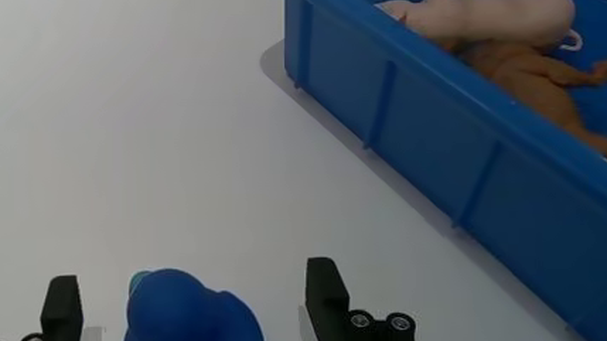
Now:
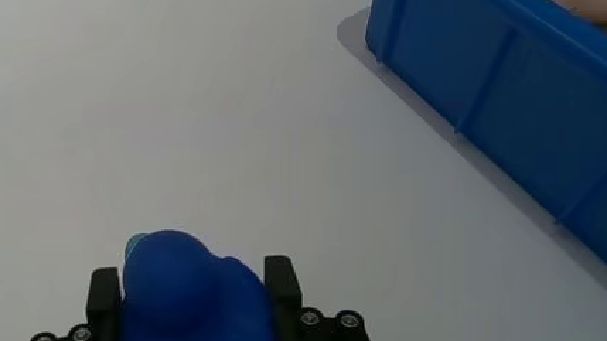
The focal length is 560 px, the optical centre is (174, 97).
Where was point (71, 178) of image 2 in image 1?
[14, 222]
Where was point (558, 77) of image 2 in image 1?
[430, 98]
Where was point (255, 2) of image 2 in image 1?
[184, 38]
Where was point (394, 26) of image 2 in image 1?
[303, 55]
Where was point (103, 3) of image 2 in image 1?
[43, 50]
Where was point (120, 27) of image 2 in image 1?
[59, 72]
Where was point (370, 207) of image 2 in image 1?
[288, 226]
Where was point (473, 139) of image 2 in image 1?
[381, 154]
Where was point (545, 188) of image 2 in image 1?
[441, 196]
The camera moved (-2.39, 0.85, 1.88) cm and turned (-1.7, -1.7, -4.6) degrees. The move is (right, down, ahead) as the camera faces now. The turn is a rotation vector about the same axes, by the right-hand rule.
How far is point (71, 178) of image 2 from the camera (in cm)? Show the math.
Match in image 1: (14, 222)
Lens distortion: small
Corrected for the turn = (14, 222) rotated by (1.7, 1.7, 4.6) degrees = (24, 191)
Parallax in x = 24 − 71 = -47 px
Pixels from centre = 24 − 174 = -150 px
Depth = (focal length × move right − pixels from centre × move ahead) ÷ parallax = (560 × (-2.39) − (-150) × 1.88) ÷ (-47) = (-1338.4 − (-282)) ÷ (-47) = -1056.4 ÷ (-47) = 22.5 cm
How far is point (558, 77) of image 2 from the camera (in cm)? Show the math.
Match in image 1: (430, 98)
Lens distortion: small
Corrected for the turn = (430, 98) rotated by (1.7, 1.7, 4.6) degrees = (450, 103)
Parallax in x = 450 − 558 = -108 px
Pixels from centre = 450 − 174 = 276 px
Depth = (focal length × move right − pixels from centre × move ahead) ÷ parallax = (560 × (-2.39) − 276 × 1.88) ÷ (-108) = (-1338.4 − 518.88) ÷ (-108) = -1857.28 ÷ (-108) = 17.2 cm
